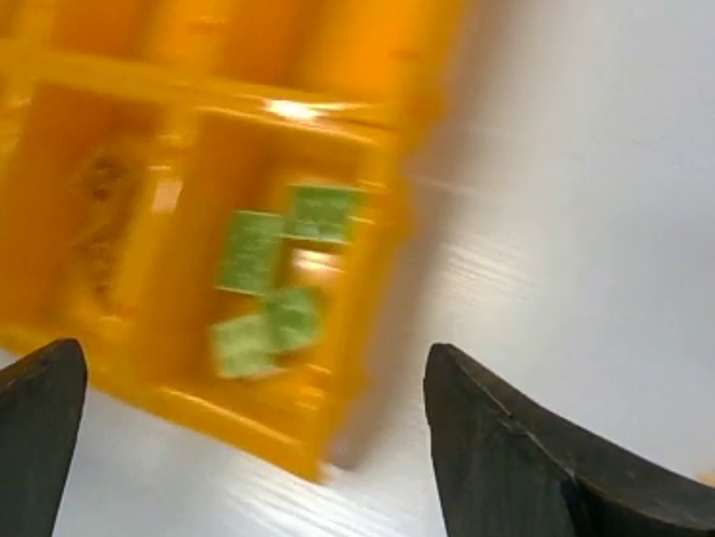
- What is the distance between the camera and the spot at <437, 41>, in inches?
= 15.6
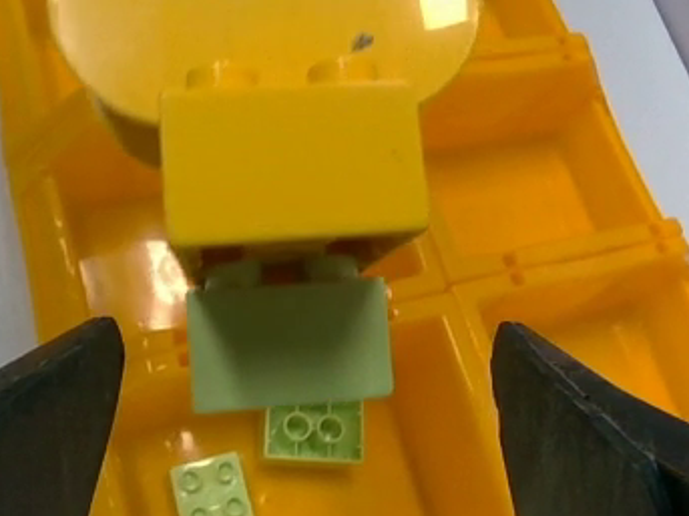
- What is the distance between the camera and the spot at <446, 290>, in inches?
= 14.1
